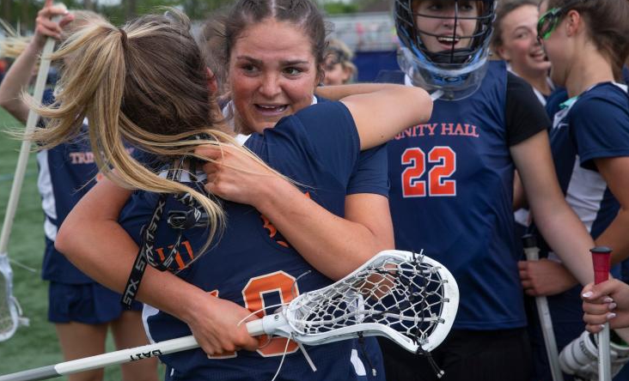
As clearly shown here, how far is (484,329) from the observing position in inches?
106

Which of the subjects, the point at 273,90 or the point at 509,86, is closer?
the point at 273,90

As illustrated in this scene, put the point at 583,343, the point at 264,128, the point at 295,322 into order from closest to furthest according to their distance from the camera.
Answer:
the point at 295,322 < the point at 264,128 < the point at 583,343

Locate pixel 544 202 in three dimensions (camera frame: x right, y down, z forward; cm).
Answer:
(78, 4, 268)

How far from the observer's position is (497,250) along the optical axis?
2737 millimetres

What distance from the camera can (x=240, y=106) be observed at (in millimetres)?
2321

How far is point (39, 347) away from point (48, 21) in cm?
271

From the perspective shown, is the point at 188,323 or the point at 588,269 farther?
the point at 588,269

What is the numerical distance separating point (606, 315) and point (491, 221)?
49 centimetres

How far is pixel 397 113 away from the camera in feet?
7.12

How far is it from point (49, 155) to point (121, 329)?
0.96m

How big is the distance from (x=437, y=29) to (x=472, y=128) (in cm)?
36

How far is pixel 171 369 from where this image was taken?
207cm

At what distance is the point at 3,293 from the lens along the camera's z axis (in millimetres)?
3985

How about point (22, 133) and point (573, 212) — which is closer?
point (22, 133)

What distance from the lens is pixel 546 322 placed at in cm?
280

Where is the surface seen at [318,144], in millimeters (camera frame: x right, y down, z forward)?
(9, -115, 1949)

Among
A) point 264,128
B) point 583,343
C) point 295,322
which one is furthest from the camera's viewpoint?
point 583,343

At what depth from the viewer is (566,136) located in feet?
9.45

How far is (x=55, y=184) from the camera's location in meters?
3.83

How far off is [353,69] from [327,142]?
428cm

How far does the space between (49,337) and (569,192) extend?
4.14 m

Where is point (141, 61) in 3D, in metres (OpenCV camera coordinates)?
(-0.42, -0.31, 1.86)
